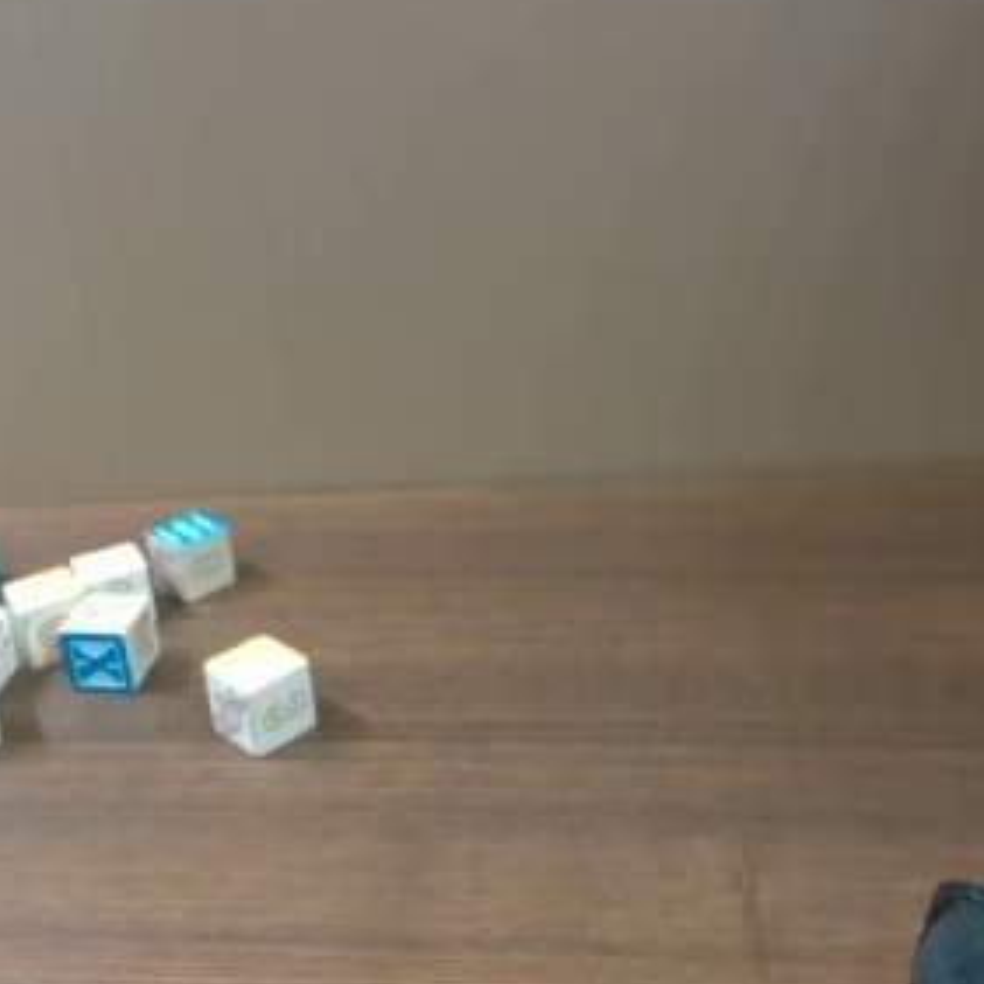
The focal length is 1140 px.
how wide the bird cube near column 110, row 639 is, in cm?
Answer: That'd be about 3.8 cm.
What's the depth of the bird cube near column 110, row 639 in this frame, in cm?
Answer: I'd estimate 45.8 cm.
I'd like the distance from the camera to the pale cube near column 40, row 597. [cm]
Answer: About 48.6 cm from the camera.
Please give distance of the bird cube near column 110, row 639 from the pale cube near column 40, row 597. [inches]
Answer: 1.9 in
